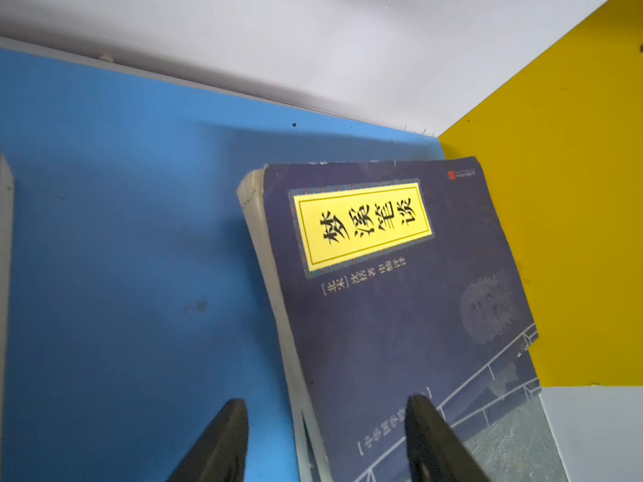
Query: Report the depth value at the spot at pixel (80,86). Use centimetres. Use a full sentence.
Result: The spot at pixel (80,86) sits 13.0 centimetres from the camera.
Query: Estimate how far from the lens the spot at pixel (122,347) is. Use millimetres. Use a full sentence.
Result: From the viewpoint of this photo, the spot at pixel (122,347) is 111 millimetres away.
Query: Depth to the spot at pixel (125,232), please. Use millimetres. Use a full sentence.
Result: From the lens, the spot at pixel (125,232) is about 123 millimetres away.
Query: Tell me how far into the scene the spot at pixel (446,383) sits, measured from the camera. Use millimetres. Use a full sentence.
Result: The camera sees the spot at pixel (446,383) at a depth of 153 millimetres.
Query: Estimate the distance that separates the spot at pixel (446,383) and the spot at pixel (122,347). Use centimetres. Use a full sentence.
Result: Measured point to point, the spot at pixel (446,383) and the spot at pixel (122,347) are 14.4 centimetres apart.
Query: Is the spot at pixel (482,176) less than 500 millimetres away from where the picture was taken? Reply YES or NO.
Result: YES
